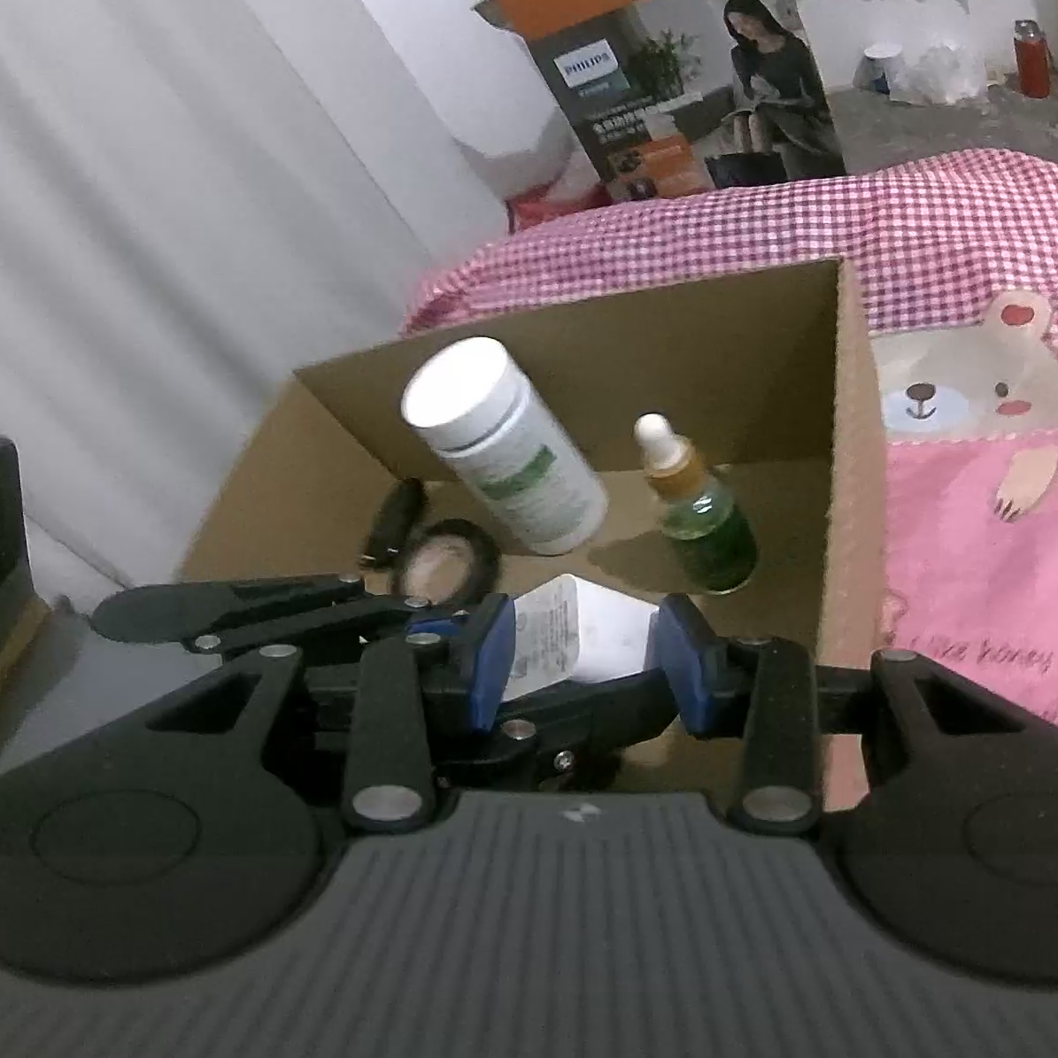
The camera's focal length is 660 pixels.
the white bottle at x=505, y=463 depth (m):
0.289
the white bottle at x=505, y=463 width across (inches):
2.0
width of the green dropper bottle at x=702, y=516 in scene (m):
0.029
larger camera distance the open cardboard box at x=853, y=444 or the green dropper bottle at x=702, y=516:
green dropper bottle
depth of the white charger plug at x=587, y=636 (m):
0.162
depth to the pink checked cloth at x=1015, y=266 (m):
0.300
